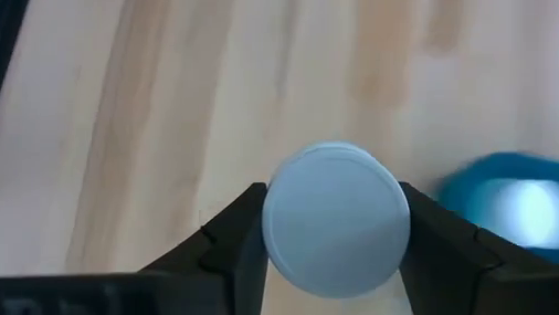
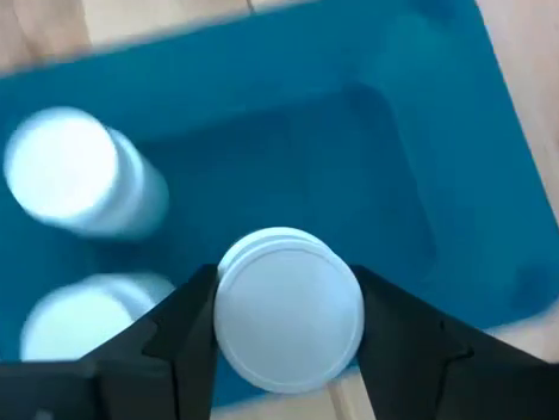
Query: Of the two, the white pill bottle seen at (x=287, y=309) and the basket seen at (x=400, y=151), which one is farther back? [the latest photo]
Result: the basket
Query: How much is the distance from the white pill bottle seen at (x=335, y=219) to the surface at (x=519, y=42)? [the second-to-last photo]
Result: approx. 27.3 centimetres
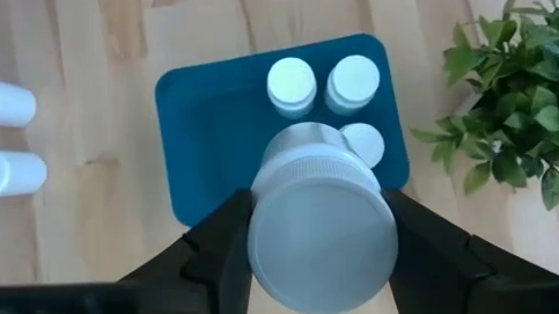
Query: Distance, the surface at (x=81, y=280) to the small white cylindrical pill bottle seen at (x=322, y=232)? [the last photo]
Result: approx. 36.1 centimetres
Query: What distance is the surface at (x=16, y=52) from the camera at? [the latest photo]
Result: approx. 38.2 centimetres
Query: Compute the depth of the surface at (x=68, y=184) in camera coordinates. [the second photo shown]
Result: approx. 12.2 centimetres
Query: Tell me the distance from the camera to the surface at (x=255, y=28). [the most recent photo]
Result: approx. 37.0 centimetres
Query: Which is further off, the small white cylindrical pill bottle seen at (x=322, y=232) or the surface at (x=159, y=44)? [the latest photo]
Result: the surface at (x=159, y=44)
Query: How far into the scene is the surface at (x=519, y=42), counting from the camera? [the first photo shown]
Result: approx. 26.9 centimetres
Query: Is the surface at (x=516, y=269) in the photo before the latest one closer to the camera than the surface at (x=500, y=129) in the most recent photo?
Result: yes
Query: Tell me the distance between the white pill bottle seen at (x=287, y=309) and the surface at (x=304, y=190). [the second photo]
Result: approx. 11.4 centimetres
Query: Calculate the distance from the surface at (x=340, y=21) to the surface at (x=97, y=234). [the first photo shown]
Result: approx. 22.4 centimetres
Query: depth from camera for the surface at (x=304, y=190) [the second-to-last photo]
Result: approx. 20.4 centimetres
